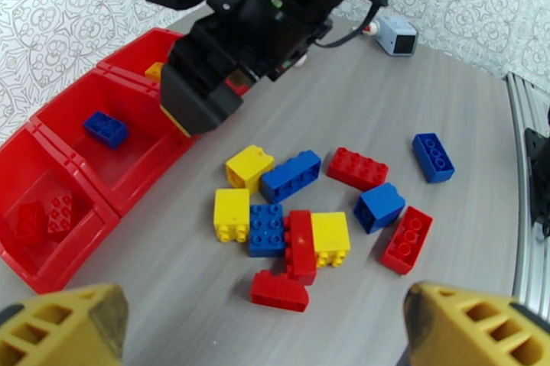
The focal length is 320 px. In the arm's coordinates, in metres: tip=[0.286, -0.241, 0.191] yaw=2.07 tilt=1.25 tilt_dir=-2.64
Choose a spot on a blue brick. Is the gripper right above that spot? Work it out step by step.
Blue brick: pixel (297, 171)
Going straight down, the gripper lands at: (265, 364)
Offset right in the picture ≈ 0.036 m
Offset up in the picture ≈ 0.181 m
Picture right, in the arm's axes = (cos(yaw), sin(yaw)) = (cos(2.07), sin(2.07)) = (-0.479, 0.878)
Picture up, in the arm's axes = (-sin(yaw), cos(yaw)) = (-0.878, -0.479)
Move = offset right * picture right + offset up * picture up = 0.036 * (-0.479, 0.878) + 0.181 * (-0.878, -0.479) = (-0.176, -0.055) m
Goal = tip + move = (0.286, -0.241) + (-0.176, -0.055) = (0.110, -0.296) m
Length of the move = sqrt((-0.176)^2 + (-0.055)^2) = 0.184 m
Lined up (within 0.02 m)? 0.184 >= 0.02, so no
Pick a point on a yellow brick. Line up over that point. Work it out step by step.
Yellow brick: pixel (247, 166)
Going straight down, the gripper lands at: (265, 364)
Offset right in the picture ≈ -0.015 m
Offset up in the picture ≈ 0.188 m
Picture right, in the arm's axes = (cos(yaw), sin(yaw)) = (cos(2.07), sin(2.07)) = (-0.479, 0.878)
Picture up, in the arm's axes = (-sin(yaw), cos(yaw)) = (-0.878, -0.479)
Move = offset right * picture right + offset up * picture up = -0.015 * (-0.479, 0.878) + 0.188 * (-0.878, -0.479) = (-0.158, -0.103) m
Goal = tip + move = (0.286, -0.241) + (-0.158, -0.103) = (0.128, -0.344) m
Length of the move = sqrt((-0.158)^2 + (-0.103)^2) = 0.189 m
Lined up already (within 0.02 m)? 0.189 >= 0.02, so no
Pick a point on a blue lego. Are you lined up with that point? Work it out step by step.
Blue lego: pixel (379, 207)
Going straight down, the gripper lands at: (265, 364)
Offset right in the picture ≈ 0.111 m
Offset up in the picture ≈ 0.134 m
Picture right, in the arm's axes = (cos(yaw), sin(yaw)) = (cos(2.07), sin(2.07)) = (-0.479, 0.878)
Picture up, in the arm's axes = (-sin(yaw), cos(yaw)) = (-0.878, -0.479)
Move = offset right * picture right + offset up * picture up = 0.111 * (-0.479, 0.878) + 0.134 * (-0.878, -0.479) = (-0.171, 0.033) m
Goal = tip + move = (0.286, -0.241) + (-0.171, 0.033) = (0.115, -0.208) m
Length of the move = sqrt((-0.171)^2 + 0.033^2) = 0.174 m
Lined up (within 0.02 m)? 0.174 >= 0.02, so no
